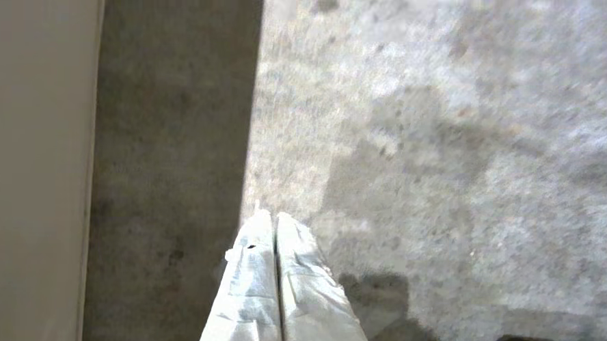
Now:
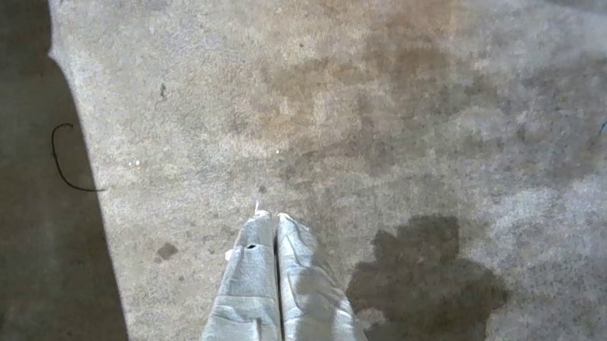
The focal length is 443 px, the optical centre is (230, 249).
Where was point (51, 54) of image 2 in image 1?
out of view
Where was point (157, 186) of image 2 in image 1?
out of view
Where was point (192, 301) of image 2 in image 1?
[335, 69]
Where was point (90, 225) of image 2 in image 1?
out of view
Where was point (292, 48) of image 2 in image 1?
out of view
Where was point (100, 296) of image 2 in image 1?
[238, 33]
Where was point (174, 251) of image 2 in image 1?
[335, 6]
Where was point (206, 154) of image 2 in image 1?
out of view
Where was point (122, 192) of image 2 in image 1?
out of view
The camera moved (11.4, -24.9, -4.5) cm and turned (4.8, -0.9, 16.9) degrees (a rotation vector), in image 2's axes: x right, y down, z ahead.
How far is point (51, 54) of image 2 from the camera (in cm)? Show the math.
Match in image 1: out of view, so can't triangulate
Depth by eye ≈ 52.3 cm
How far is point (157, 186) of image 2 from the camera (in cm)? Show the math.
Match in image 1: out of view, so can't triangulate
Depth by eye ≈ 53.5 cm
